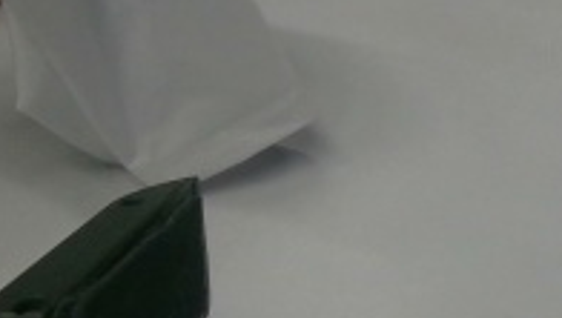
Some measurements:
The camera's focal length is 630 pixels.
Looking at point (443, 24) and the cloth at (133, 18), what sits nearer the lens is the cloth at (133, 18).
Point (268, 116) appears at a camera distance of 27.1 centimetres.
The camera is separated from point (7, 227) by 28.6 centimetres.
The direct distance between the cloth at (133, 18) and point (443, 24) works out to 18.6 centimetres.
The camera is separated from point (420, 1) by 39.2 centimetres.
